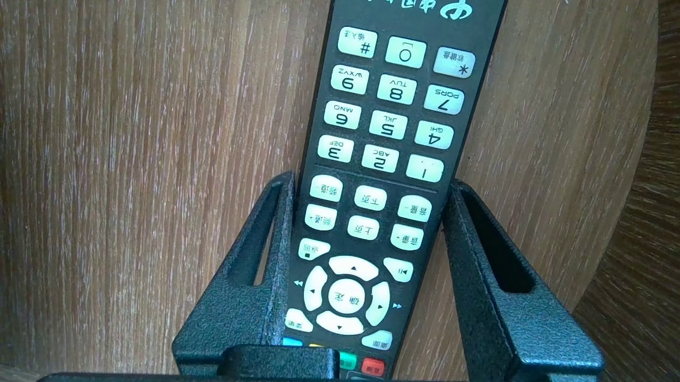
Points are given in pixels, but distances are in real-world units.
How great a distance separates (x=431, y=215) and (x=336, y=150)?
0.124ft

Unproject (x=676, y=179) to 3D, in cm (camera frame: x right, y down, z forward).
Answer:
(10.7, -0.5, 10.8)

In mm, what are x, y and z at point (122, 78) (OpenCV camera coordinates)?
(-83, -45, 130)

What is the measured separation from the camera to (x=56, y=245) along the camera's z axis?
148mm

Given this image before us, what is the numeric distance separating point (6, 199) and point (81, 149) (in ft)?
0.14

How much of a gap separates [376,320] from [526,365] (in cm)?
6.4

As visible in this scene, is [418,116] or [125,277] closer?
[418,116]

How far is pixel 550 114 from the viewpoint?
0.12 metres

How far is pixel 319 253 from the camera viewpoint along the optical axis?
0.12m

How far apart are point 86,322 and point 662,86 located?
0.811 ft

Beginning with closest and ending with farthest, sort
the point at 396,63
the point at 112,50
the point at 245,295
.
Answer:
the point at 245,295 < the point at 396,63 < the point at 112,50

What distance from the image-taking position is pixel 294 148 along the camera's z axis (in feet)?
0.43

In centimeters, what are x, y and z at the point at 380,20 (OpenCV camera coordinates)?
(1.2, -5.2, 10.1)

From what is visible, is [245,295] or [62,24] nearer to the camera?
[245,295]

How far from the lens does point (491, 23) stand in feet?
0.32

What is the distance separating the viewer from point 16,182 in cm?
14.3

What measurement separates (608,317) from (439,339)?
0.06 m

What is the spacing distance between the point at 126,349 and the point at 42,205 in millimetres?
74

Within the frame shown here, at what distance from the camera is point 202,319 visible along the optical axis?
74 millimetres

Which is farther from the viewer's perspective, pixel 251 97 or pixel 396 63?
pixel 251 97

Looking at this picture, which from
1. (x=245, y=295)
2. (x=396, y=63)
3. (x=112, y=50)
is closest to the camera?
(x=245, y=295)

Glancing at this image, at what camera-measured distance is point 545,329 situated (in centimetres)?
7.1

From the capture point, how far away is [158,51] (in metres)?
0.13
